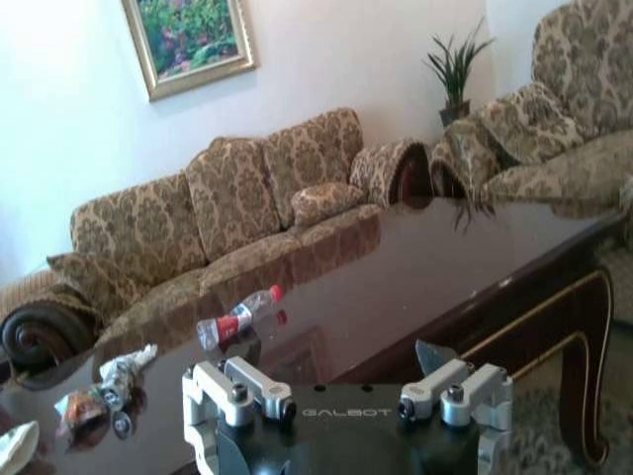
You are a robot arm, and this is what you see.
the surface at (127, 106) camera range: 221 centimetres
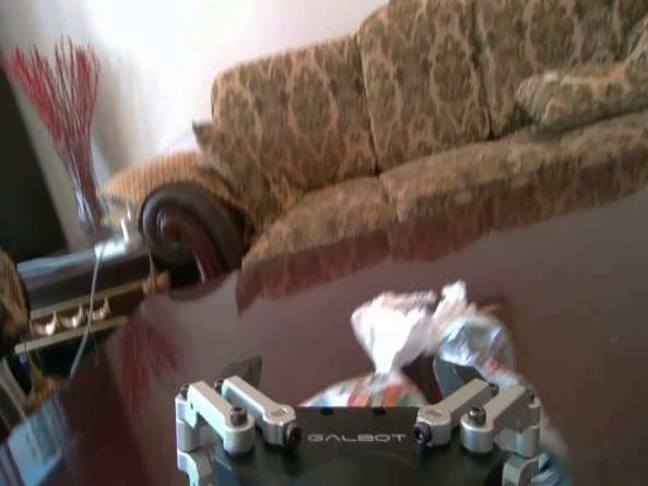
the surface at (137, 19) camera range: 187 centimetres
